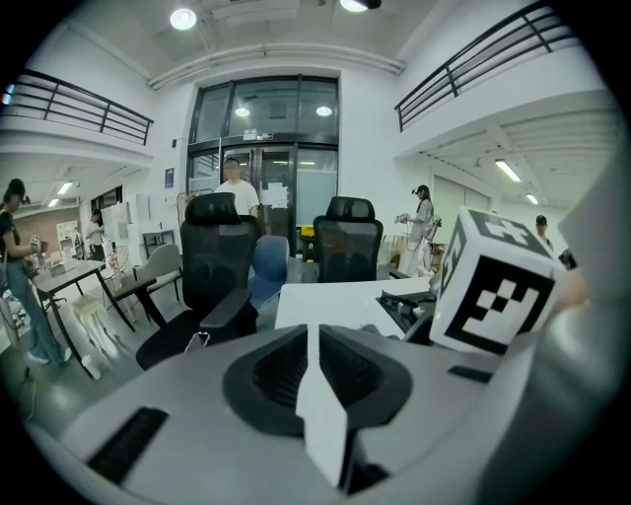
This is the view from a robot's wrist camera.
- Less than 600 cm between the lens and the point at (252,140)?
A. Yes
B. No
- A.
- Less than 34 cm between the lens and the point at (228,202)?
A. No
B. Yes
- A.
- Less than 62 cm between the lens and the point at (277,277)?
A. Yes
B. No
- B.
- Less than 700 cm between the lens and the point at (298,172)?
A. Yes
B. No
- A.
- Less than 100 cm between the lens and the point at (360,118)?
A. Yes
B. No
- B.
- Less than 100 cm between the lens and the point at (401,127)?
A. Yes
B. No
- B.
